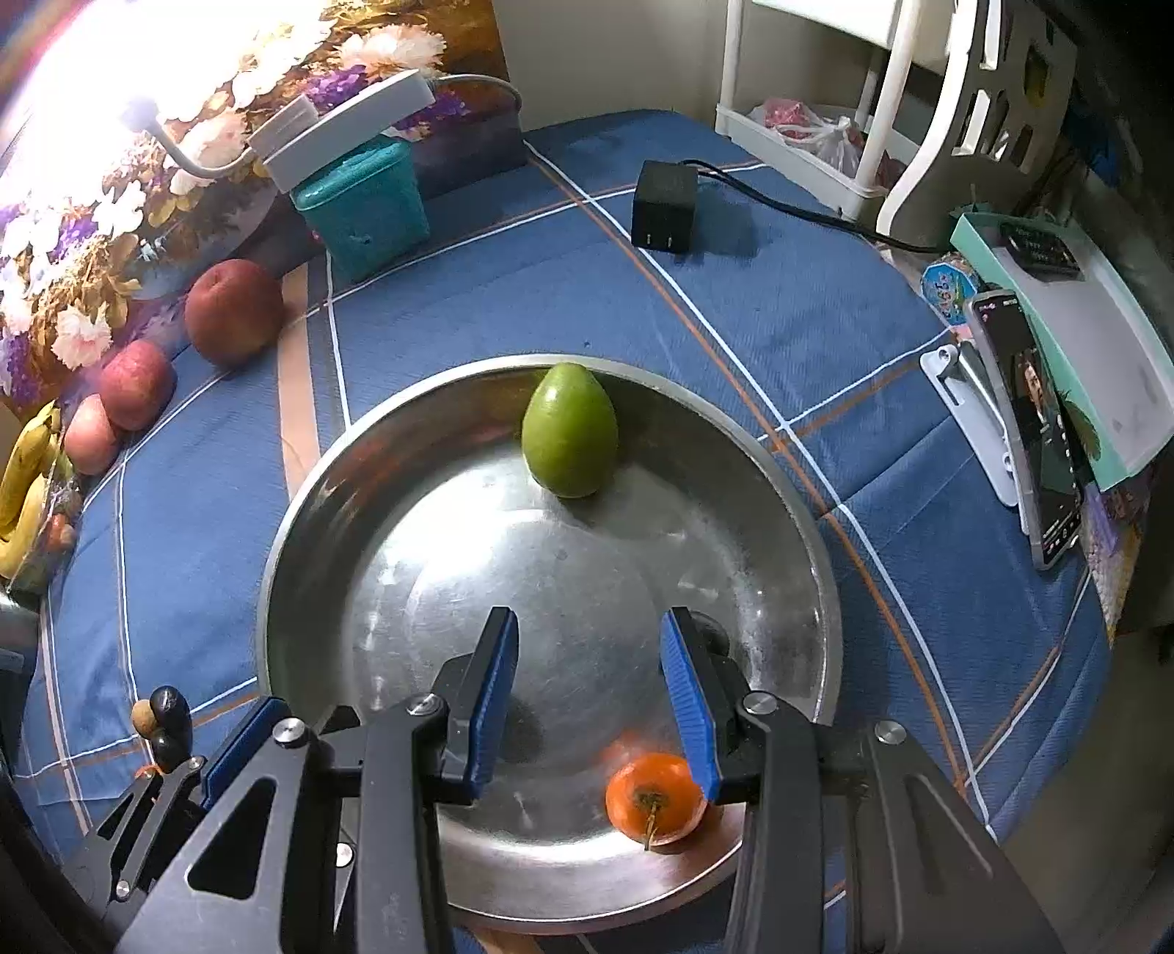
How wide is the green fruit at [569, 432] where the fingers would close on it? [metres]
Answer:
About 0.037 m, judging by the image.
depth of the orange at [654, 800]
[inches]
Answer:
The camera is 5.0 in from the orange at [654, 800].
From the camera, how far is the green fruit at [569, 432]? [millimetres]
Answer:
The depth is 159 mm.
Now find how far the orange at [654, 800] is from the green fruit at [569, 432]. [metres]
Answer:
0.132 m or so.
